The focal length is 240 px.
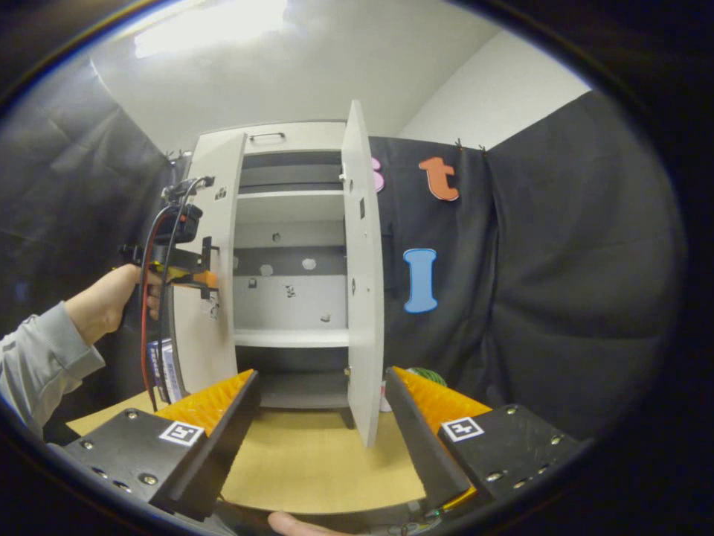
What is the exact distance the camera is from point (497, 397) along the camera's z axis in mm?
973

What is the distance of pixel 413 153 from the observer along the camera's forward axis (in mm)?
1133

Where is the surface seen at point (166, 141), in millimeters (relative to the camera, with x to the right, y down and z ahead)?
(-1978, -1622, 1608)

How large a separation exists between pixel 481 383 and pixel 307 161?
1524 millimetres

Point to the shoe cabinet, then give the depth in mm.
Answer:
(289, 246), 938 mm

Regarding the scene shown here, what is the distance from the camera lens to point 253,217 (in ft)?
2.77

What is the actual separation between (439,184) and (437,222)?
24.2 cm

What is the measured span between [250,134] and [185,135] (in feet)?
6.67

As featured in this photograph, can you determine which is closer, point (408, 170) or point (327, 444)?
point (327, 444)

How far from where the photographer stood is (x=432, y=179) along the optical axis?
3.652ft

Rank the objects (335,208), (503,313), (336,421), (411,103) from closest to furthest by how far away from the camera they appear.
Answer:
(336,421)
(335,208)
(503,313)
(411,103)

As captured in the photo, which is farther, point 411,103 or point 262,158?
point 411,103

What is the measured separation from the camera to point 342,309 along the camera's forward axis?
948 mm

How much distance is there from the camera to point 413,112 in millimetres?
1939

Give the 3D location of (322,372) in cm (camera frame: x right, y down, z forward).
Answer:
(-13.4, 50.4, 91.5)

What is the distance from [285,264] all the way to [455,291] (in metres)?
0.80

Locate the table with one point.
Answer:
(319, 469)

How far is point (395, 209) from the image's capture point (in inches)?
42.40

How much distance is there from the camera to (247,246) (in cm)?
90.9
